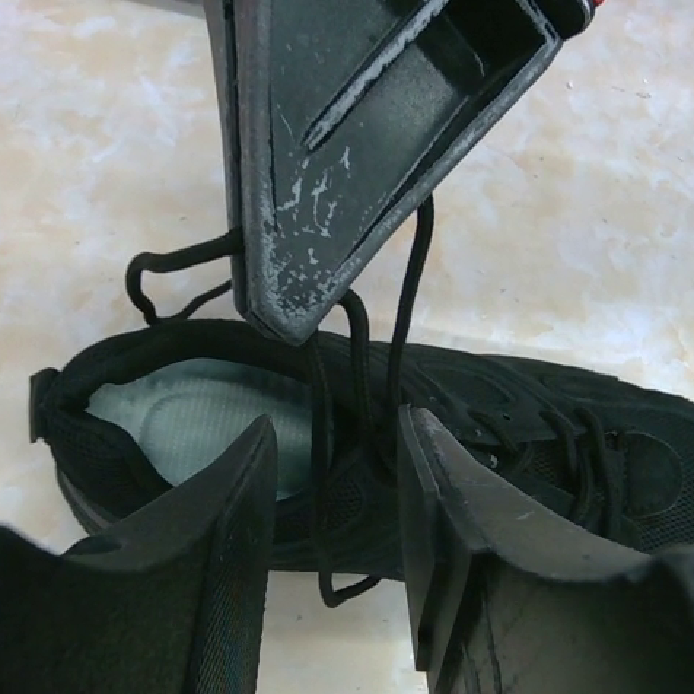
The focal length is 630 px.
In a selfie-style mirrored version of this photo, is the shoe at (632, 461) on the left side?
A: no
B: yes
B
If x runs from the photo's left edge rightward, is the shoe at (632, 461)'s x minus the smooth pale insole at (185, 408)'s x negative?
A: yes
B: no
B
